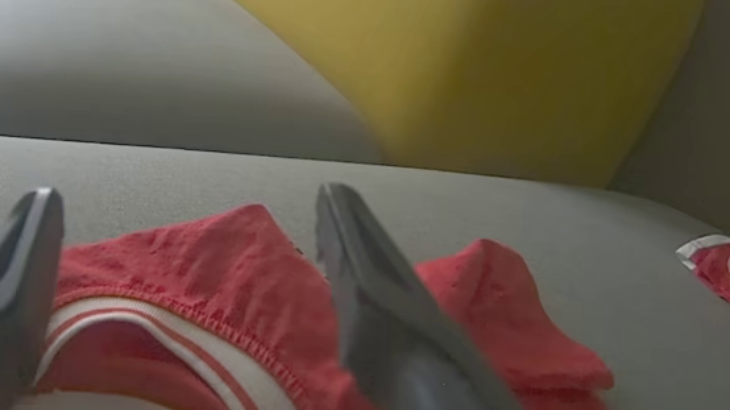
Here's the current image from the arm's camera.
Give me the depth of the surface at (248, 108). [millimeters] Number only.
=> 727
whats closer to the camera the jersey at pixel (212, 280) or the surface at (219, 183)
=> jersey at pixel (212, 280)
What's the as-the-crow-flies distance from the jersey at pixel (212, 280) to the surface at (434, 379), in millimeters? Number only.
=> 178
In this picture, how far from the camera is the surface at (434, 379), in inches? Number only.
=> 3.0
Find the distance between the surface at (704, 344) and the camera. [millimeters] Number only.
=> 505
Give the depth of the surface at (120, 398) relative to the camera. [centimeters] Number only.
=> 20.6
